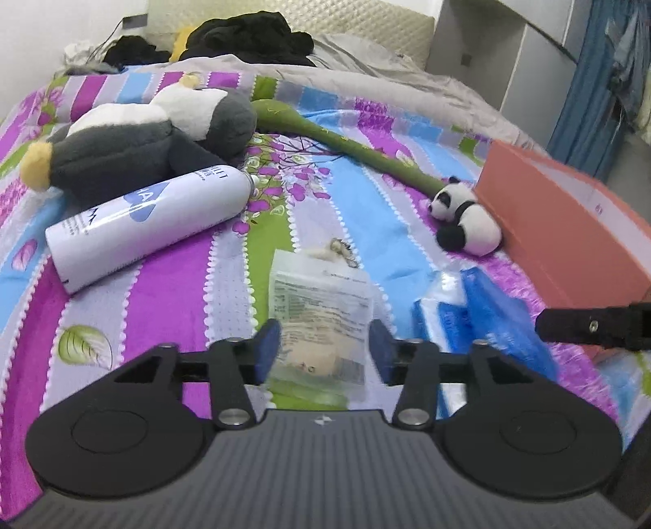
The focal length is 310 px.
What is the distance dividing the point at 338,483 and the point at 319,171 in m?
0.413

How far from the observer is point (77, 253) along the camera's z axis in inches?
6.89

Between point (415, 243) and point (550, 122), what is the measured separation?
2.423 m

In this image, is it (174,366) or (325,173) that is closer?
(174,366)

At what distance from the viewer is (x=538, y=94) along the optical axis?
1547mm

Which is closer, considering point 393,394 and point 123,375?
point 123,375

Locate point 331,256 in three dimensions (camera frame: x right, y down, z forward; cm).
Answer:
(0.6, 0.1, 26.9)

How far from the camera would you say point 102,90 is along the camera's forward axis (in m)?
0.451

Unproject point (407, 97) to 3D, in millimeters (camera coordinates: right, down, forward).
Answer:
(196, -378, 637)

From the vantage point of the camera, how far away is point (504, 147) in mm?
344

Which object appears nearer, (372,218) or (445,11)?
(372,218)

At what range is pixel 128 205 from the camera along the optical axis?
0.213 m

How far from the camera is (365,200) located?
1.239 ft

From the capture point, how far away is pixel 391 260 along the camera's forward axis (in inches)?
11.38

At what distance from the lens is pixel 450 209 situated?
13.96 inches

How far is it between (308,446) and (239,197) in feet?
0.924

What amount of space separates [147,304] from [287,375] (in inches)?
4.66
